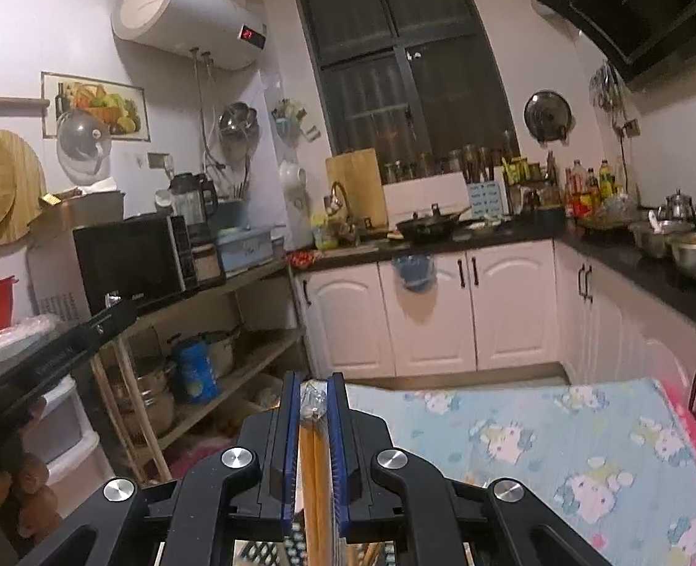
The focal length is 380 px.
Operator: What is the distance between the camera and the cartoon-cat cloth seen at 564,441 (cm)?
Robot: Roughly 46.7 cm
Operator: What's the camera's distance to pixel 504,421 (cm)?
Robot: Roughly 56.3 cm
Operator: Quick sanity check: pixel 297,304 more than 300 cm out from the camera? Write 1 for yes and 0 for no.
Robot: 0
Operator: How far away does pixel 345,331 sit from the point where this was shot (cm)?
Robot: Roughly 184.7 cm
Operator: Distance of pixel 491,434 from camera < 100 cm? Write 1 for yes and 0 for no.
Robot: 1
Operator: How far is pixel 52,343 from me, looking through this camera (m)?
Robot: Roughly 0.136 m
